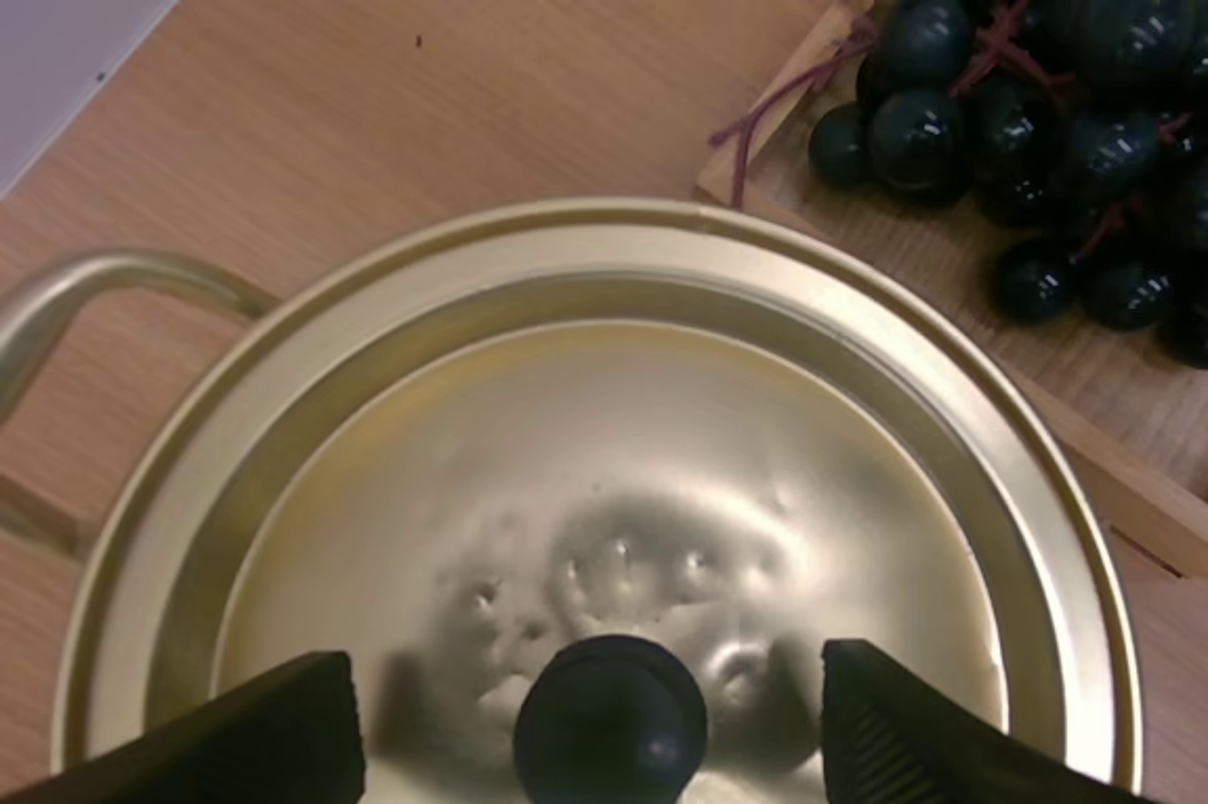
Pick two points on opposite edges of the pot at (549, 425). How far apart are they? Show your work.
Real span ~ 16.5 cm
Opposite edges: (62, 677), (1108, 558)
Span in pixels = sqrt((1108 - 62)**2 + (677 - 558)**2) = 1053 px
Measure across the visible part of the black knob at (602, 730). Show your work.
Real span ~ 2.3 cm
Opposite edges: (533, 686), (684, 784)
Span in pixels = sqrt((684 - 533)**2 + (784 - 686)**2) = 180 px
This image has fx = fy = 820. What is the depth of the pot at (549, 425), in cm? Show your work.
Distance = focal length * real span / span in pixels = 820 * 16.5 / 1053 = 12.8 cm
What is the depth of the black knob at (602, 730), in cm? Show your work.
Distance = focal length * real span / span in pixels = 820 * 2.3 / 180 = 10.5 cm
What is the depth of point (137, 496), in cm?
12.5
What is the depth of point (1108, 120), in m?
0.164
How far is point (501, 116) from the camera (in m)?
0.220
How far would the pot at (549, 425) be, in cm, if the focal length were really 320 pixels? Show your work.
Distance = focal length * real span / span in pixels = 320 * 16.5 / 1053 = 5.0 cm
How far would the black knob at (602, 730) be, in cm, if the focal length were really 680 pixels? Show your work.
Distance = focal length * real span / span in pixels = 680 * 2.3 / 180 = 8.7 cm
